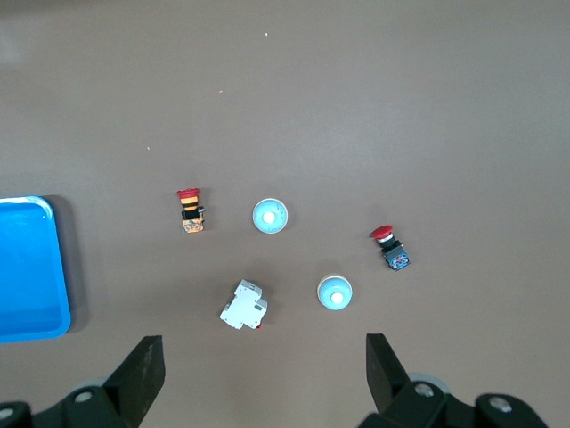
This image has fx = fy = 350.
1. From the camera, how far is the surface at (x=154, y=28), in millimetres?
The surface at (x=154, y=28) sits about 605 millimetres away.
2. Estimate how far the surface at (x=49, y=249) lies from the surface at (x=73, y=320) in the physical scene. (in millimetres)
Somewhere around 145 millimetres.
3. What's the camera depth reading for the surface at (x=333, y=65), in millimetres?
That's 609 millimetres.
4. How far is the surface at (x=49, y=249) from where the picture was taken, in millimetres?
Its depth is about 645 millimetres.
